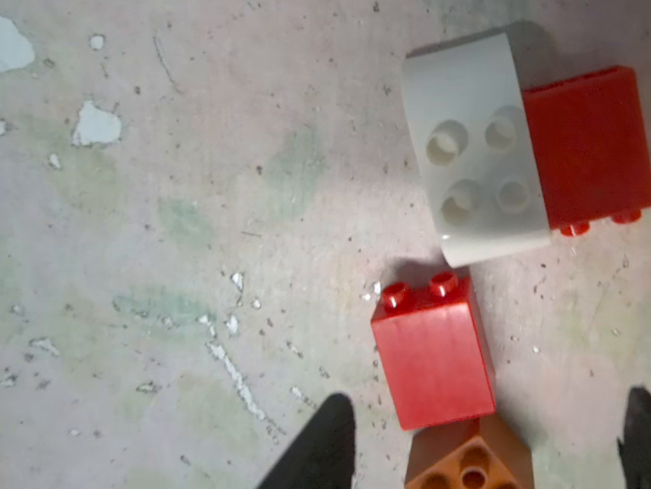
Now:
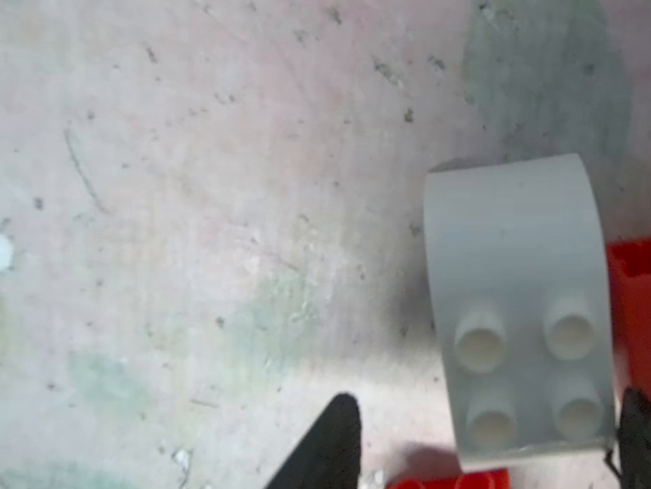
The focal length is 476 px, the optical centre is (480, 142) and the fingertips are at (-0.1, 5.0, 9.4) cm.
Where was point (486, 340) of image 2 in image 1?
[445, 142]
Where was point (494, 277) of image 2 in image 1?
[444, 99]
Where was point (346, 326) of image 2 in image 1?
[345, 167]
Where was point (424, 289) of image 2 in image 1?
[400, 132]
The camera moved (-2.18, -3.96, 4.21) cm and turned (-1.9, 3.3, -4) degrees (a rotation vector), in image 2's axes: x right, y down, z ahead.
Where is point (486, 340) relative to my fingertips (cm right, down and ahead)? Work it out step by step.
Same point in image 1: (445, 142)
Lens distortion: small
Corrected for the turn = (445, 142) rotated by (1.9, -3.3, 4) degrees = (418, 123)
Shift in y = 123 - 340 = -217 px
Pixels from centre = 123 - 142 = -19 px
Depth = (focal length × move down - pixels from centre × move ahead) / shift = (476 × (-3.96) - (-19) × 4.21) / (-217) = (-1884.96 - (-79.99)) / (-217) = -1804.97 / (-217) = 8.3 cm
Right of the camera ≈ 0.1 cm
Down from the camera ≈ 3.2 cm
From the fingertips = (right, down, depth) - fingertips = (0.1, 3.2, 8.3) - (-0.1, 5.0, 9.4) = (0.2, -1.8, -1.1) cm
Would closing now pinch that exact spot? no
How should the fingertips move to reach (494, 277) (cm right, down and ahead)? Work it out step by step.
Same point in image 1: (444, 99)
Lens distortion: small
Corrected for the turn = (444, 99) rotated by (1.9, -3.3, 4) degrees = (420, 79)
Shift in y = 79 - 277 = -198 px
Pixels from centre = 79 - 142 = -63 px
Depth = (focal length × move down - pixels from centre × move ahead) / shift = (476 × (-3.96) - (-63) × 4.21) / (-198) = (-1884.96 - (-265.23)) / (-198) = -1619.73 / (-198) = 8.2 cm
Right of the camera = (x - centre x) × depth / focal length = (494 - 480) × 8.2 / 476 = 0.2 cm
Down from the camera = (y - centre y) × depth / focal length = (277 - 142) × 8.2 / 476 = 2.3 cm
From the fingertips = (right, down, depth) - fingertips = (0.2, 2.3, 8.2) - (-0.1, 5.0, 9.4) = (0.3, -2.7, -1.2) cm
Would closing now pinch that exact spot? no
